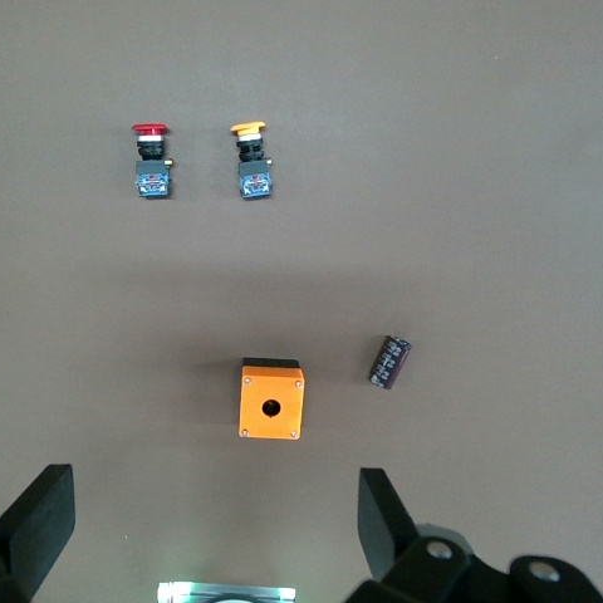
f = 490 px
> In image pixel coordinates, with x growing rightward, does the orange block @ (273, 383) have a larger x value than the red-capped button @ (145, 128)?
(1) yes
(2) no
1
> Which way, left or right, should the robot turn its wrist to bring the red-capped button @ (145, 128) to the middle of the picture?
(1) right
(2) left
2
